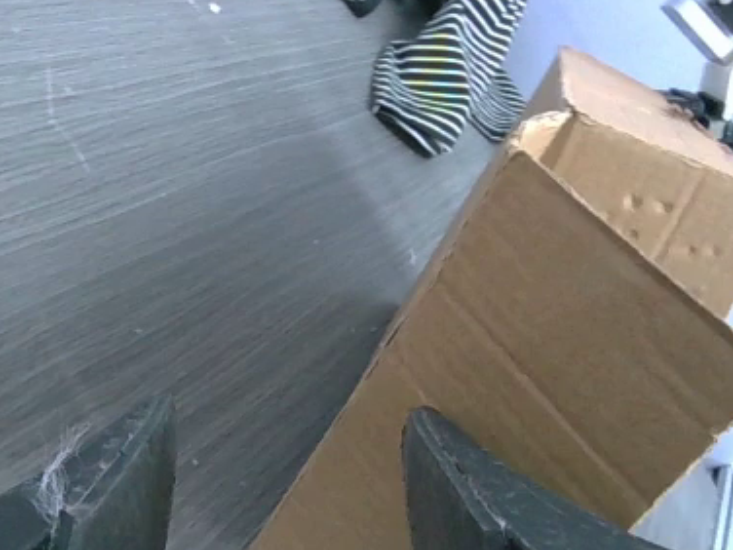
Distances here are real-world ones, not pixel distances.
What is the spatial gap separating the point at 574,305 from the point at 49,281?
246mm

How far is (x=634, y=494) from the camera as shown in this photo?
121 millimetres

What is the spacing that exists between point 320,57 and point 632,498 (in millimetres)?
484

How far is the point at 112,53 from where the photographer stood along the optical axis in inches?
15.54

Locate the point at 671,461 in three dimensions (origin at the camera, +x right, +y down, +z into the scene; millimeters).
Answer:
(45, 28, 117)

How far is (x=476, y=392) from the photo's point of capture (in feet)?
0.452

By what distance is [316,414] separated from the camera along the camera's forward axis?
40.0 centimetres

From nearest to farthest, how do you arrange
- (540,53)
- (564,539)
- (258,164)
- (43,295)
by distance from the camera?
(564,539), (43,295), (258,164), (540,53)

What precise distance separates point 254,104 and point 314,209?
0.245 ft

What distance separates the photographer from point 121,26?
0.409 meters

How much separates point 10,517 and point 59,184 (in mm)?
276

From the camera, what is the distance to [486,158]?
71.9 cm

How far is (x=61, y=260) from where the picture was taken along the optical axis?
31.6cm

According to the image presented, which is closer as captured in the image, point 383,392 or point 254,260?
point 383,392

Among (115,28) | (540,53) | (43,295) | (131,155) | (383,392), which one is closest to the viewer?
(383,392)

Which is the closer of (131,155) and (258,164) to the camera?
(131,155)

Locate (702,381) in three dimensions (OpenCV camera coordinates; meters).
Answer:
(0.048, 0.015, 0.113)

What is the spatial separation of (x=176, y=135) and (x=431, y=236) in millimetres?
233

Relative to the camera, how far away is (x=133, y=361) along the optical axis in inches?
12.70

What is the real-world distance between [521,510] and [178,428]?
0.258 meters

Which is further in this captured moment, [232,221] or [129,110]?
[232,221]

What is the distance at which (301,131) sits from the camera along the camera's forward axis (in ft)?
1.645

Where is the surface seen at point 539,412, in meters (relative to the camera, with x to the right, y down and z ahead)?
(0.029, 0.023, 0.130)
